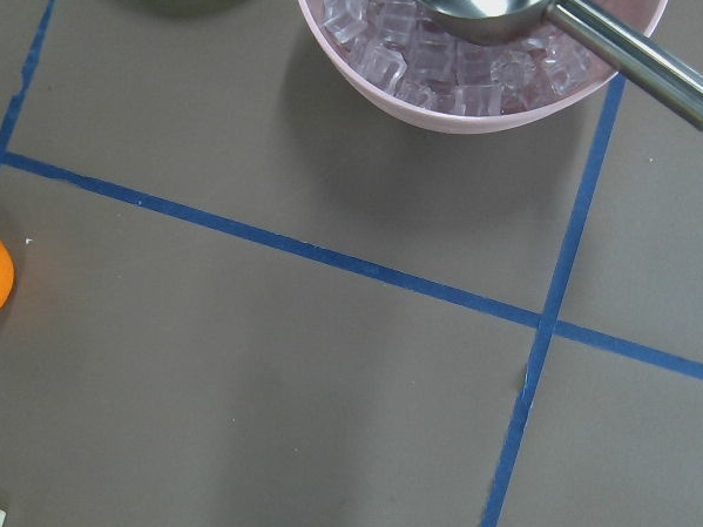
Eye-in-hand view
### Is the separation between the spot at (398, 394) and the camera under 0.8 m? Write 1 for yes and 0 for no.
1

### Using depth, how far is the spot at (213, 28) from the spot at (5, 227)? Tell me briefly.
Approximately 0.203 m.

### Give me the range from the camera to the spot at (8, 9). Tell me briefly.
0.397 m or so.

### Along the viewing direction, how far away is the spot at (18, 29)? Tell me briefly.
About 0.395 m.

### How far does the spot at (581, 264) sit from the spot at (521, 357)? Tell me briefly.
~0.072 m

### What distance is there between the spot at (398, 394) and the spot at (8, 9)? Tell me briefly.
0.395 m

